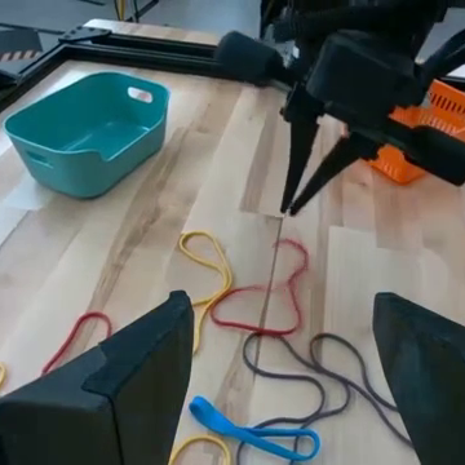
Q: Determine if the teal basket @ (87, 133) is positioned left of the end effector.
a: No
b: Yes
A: b
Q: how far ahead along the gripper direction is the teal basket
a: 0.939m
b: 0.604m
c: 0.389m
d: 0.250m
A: c
